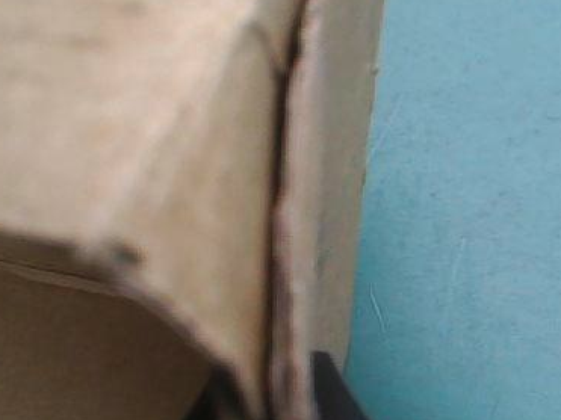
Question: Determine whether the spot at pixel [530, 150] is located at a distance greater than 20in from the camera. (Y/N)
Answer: N

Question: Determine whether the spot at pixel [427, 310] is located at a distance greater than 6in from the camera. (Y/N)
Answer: Y

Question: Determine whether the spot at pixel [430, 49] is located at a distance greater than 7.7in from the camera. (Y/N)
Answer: Y

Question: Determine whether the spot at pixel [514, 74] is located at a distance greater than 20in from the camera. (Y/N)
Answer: N

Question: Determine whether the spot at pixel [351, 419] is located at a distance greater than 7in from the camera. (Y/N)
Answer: N

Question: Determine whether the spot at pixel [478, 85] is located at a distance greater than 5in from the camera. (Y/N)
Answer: Y

